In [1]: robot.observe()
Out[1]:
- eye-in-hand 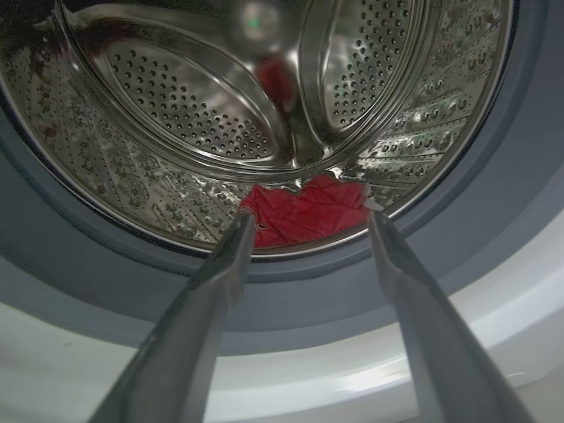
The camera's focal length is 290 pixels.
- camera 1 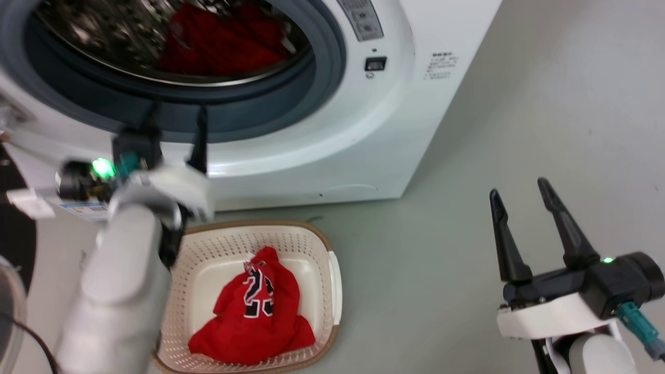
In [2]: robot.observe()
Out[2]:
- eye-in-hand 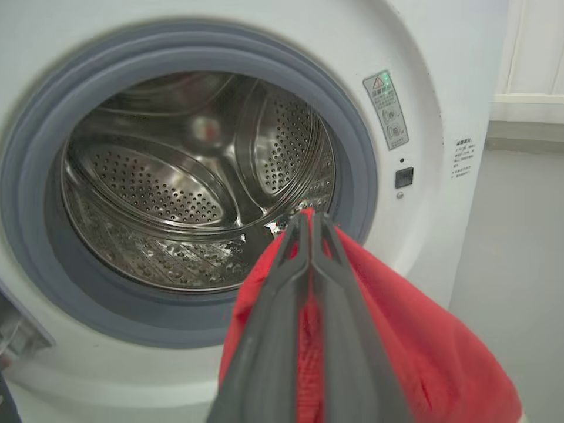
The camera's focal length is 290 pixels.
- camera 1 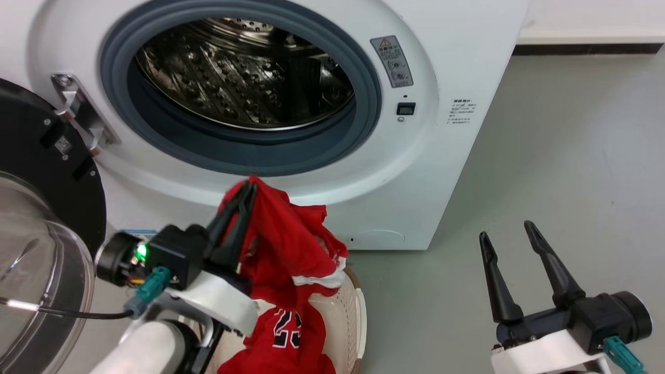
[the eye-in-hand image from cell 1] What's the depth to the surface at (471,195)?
19.2 centimeters
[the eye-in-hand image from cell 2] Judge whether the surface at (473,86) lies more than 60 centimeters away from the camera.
no
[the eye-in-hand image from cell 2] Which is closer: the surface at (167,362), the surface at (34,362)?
the surface at (34,362)
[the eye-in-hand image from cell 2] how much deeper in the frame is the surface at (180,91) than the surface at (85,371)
22.5 centimeters
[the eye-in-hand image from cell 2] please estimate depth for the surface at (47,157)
23.0 centimeters
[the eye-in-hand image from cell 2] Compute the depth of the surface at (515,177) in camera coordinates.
109.5 centimeters
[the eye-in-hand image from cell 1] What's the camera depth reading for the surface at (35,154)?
19.9 centimeters
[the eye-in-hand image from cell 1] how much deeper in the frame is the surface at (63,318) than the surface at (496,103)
2.9 centimeters
